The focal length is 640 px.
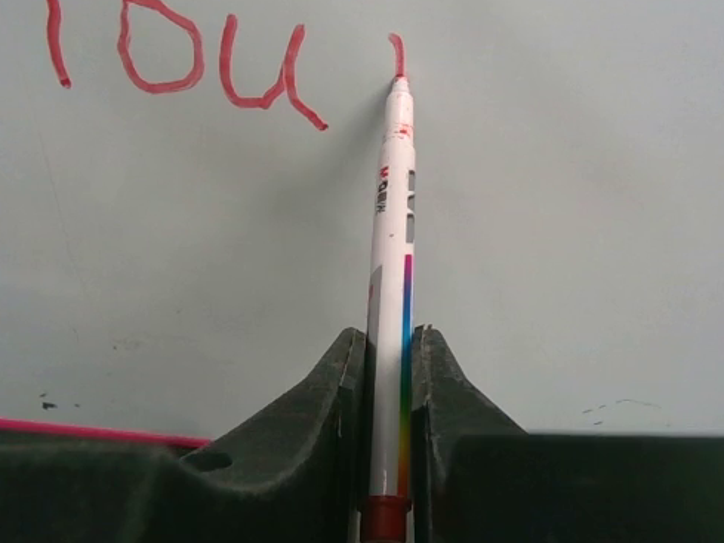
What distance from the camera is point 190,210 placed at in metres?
0.220

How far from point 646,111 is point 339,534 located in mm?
164

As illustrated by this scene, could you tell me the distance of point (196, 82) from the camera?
0.189 meters

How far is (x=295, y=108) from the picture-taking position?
7.64 inches

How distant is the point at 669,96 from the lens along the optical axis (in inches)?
7.53

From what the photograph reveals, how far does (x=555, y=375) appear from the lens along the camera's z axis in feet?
0.929

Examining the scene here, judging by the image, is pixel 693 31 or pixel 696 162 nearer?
pixel 693 31

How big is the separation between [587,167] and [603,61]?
38 mm

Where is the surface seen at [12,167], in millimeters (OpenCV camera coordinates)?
(-107, -32, 208)

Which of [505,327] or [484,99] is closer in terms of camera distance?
[484,99]

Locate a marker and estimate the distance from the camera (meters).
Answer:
[394, 203], 0.159 meters

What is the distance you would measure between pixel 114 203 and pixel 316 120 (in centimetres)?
7.4

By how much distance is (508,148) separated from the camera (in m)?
0.204

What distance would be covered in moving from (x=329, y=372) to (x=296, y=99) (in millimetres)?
103

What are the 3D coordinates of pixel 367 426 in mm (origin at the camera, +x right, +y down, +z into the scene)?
(1, 30, 123)

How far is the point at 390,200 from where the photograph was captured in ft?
0.523

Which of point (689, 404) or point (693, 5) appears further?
point (689, 404)

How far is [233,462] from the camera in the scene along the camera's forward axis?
0.250ft
